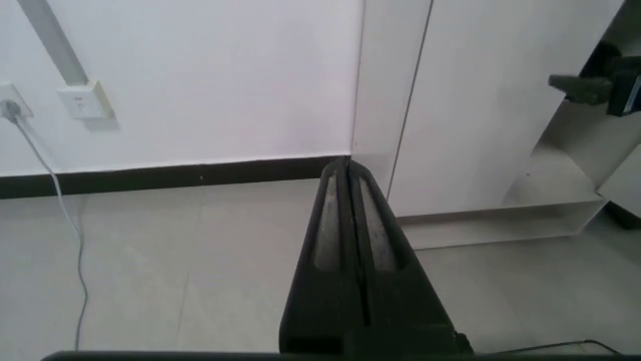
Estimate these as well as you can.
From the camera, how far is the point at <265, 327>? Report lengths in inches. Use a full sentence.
By my estimate, the point at <265, 327> is 21.4 inches from the camera.

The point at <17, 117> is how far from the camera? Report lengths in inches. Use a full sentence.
Looking through the camera, the point at <17, 117> is about 22.7 inches away.

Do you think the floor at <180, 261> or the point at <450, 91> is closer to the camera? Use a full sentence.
Comparing how far the floor at <180, 261> and the point at <450, 91> are from the camera, the nearer is the point at <450, 91>.

